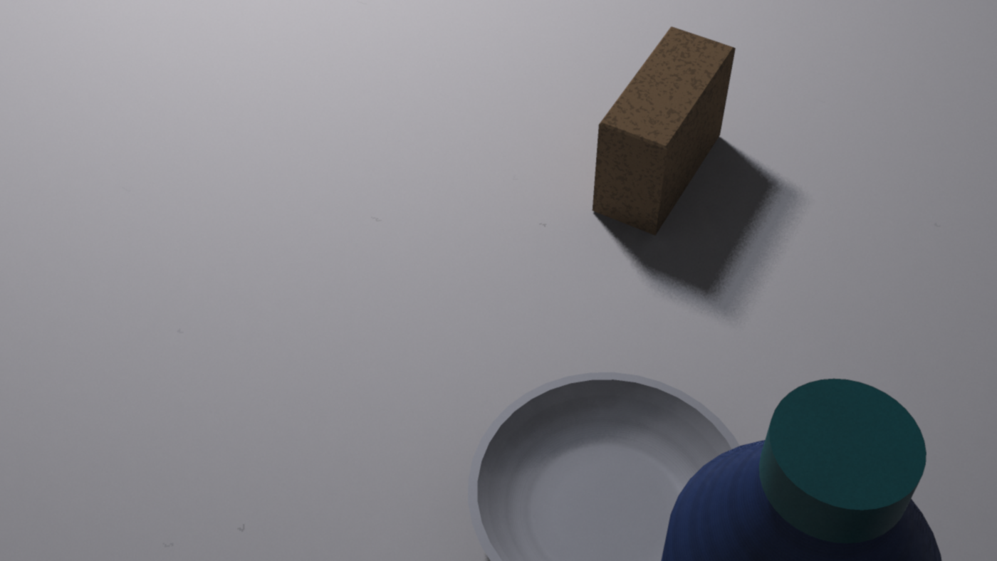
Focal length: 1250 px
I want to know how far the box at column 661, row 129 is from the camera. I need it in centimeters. ~45.2 cm
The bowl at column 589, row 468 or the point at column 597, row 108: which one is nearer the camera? The bowl at column 589, row 468
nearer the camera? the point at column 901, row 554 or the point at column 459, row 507 The point at column 901, row 554
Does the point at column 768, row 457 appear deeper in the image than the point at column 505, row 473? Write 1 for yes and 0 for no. 0
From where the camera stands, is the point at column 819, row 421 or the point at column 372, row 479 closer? The point at column 819, row 421
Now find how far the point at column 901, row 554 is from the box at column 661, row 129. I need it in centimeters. ~22.7 cm
